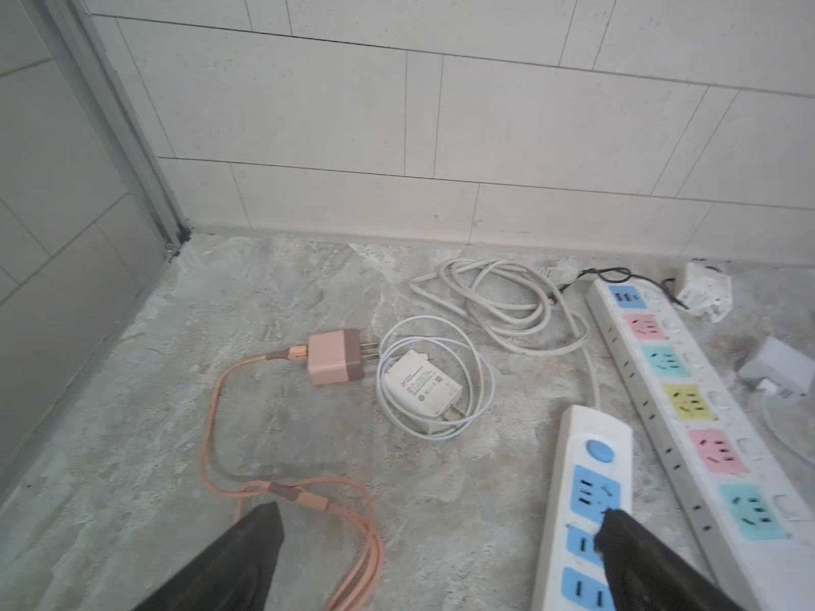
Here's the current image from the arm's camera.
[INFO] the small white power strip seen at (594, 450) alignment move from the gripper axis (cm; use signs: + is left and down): (-12, 12)
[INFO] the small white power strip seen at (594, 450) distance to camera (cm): 27
